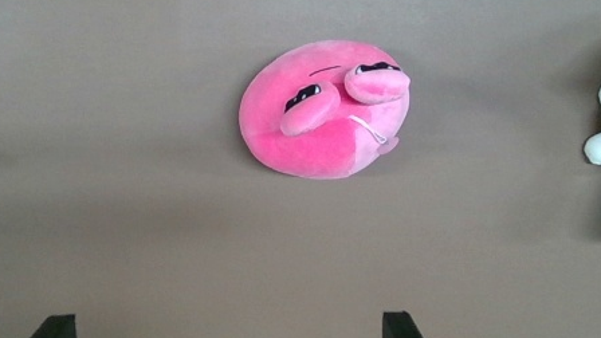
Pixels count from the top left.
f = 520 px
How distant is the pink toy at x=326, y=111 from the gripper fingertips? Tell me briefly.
Measured at the fingertips, my distance to the pink toy at x=326, y=111 is 33.4 cm.

